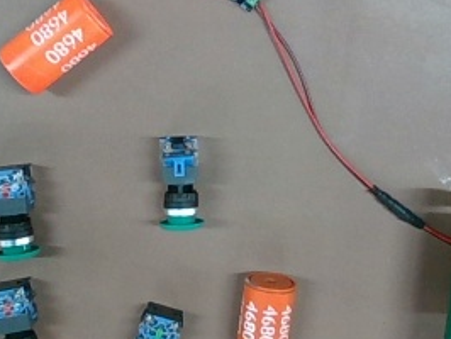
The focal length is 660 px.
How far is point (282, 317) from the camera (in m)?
0.56
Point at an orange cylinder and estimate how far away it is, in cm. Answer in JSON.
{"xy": [268, 302], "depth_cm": 55.5}
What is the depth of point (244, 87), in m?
0.57
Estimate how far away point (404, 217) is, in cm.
59.3
